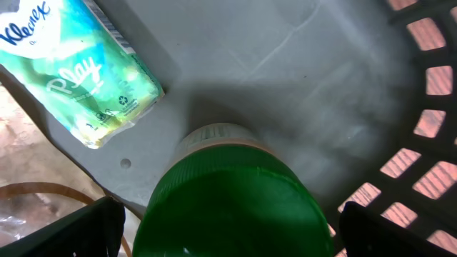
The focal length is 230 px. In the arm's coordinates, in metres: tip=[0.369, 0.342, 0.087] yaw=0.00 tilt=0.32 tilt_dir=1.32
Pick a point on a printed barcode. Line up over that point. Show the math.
Printed barcode: at (97, 11)
Where the gripper would land: (227, 211)
Error right in the image ~ -0.066 m
Error up in the image ~ 0.090 m
Image right, in the arm's axes = (cos(yaw), sin(yaw)) = (cos(0.00), sin(0.00)) = (1.000, 0.000)
Image up, in the arm's axes = (-sin(yaw), cos(yaw)) = (0.000, 1.000)
Move = error right * image right + error up * image up = -0.066 * (1.000, 0.000) + 0.090 * (0.000, 1.000) = (-0.066, 0.090) m
Target = tip + move = (0.369, 0.342) + (-0.066, 0.090) = (0.303, 0.432) m
Length of the move = sqrt((-0.066)**2 + 0.090**2) = 0.112 m
Lined up before moving (within 0.02 m)? 0.112 >= 0.02, so no
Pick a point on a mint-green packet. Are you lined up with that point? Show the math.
Mint-green packet: at (67, 54)
Where the gripper would land: (227, 211)
Error right in the image ~ -0.077 m
Error up in the image ~ 0.066 m
Image right, in the arm's axes = (cos(yaw), sin(yaw)) = (cos(0.00), sin(0.00)) = (1.000, 0.000)
Image up, in the arm's axes = (-sin(yaw), cos(yaw)) = (0.000, 1.000)
Move = error right * image right + error up * image up = -0.077 * (1.000, 0.000) + 0.066 * (0.000, 1.000) = (-0.077, 0.066) m
Target = tip + move = (0.369, 0.342) + (-0.077, 0.066) = (0.292, 0.408) m
Length of the move = sqrt((-0.077)**2 + 0.066**2) = 0.101 m
Lined up (within 0.02 m)? 0.101 >= 0.02, so no
